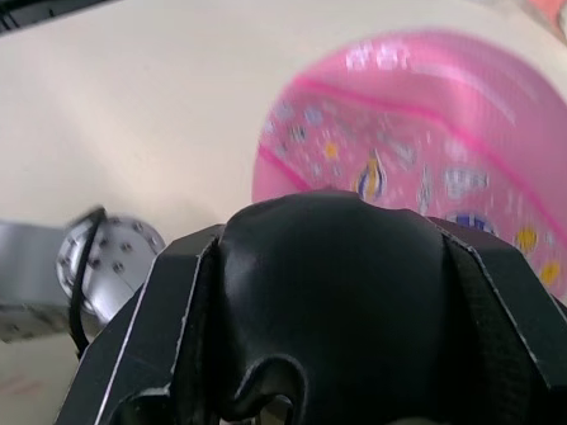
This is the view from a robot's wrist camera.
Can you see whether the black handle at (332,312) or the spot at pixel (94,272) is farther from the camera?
spot at pixel (94,272)
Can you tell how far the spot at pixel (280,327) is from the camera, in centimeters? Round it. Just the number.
7
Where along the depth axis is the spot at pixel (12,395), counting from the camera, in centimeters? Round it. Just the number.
30
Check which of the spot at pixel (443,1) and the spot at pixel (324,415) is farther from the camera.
spot at pixel (443,1)
